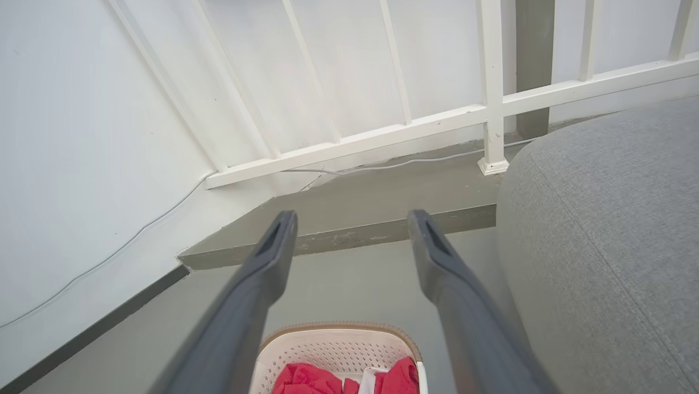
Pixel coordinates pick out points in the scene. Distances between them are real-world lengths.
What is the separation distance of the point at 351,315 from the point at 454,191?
0.411 meters

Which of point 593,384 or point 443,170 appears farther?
point 443,170

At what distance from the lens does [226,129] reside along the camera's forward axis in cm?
90.5

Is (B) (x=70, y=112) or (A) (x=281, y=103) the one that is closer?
(B) (x=70, y=112)

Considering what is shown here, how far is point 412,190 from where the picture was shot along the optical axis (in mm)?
820

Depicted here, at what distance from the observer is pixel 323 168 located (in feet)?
3.461

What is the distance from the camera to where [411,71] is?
88.8 centimetres

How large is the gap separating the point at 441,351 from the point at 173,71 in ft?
3.142

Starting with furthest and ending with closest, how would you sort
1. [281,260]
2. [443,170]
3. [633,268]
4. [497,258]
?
[443,170] > [497,258] > [633,268] > [281,260]

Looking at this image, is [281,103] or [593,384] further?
[281,103]

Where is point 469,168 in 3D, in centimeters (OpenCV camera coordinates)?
(34.8, -8.2, 82.1)

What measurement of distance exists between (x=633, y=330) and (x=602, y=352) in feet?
0.103

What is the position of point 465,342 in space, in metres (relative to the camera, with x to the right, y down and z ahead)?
(0.026, 0.033, 0.064)

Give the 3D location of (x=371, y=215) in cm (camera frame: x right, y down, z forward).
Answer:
(6.0, 5.2, 78.5)

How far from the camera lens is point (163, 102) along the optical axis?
780mm

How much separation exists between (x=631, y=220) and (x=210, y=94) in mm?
965

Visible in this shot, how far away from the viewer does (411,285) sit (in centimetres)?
64.7

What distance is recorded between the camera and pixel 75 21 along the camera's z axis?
62.1cm

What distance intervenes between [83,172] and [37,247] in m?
0.241

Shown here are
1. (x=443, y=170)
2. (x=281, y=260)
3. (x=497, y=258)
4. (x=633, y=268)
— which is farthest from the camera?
(x=443, y=170)

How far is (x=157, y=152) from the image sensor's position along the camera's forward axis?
2.655 feet

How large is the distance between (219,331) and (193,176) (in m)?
0.951

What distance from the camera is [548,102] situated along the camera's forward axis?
65.5 centimetres
